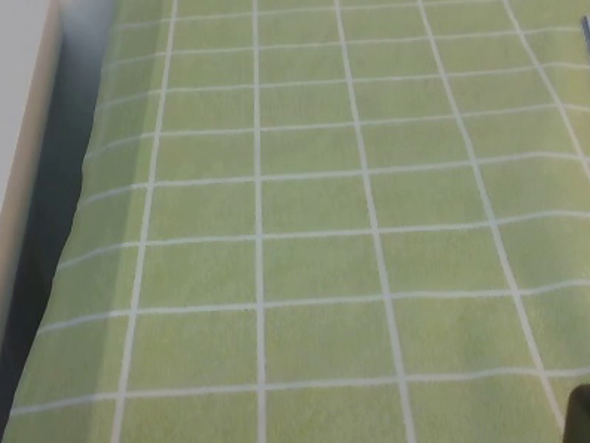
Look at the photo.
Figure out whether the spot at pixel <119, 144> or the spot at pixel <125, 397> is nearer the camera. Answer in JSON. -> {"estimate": "spot at pixel <125, 397>"}
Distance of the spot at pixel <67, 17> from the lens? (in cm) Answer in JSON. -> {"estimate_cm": 63.5}
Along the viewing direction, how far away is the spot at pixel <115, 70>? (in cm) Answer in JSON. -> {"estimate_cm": 53.2}
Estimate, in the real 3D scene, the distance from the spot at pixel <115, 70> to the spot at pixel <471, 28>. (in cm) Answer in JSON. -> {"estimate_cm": 21.6}
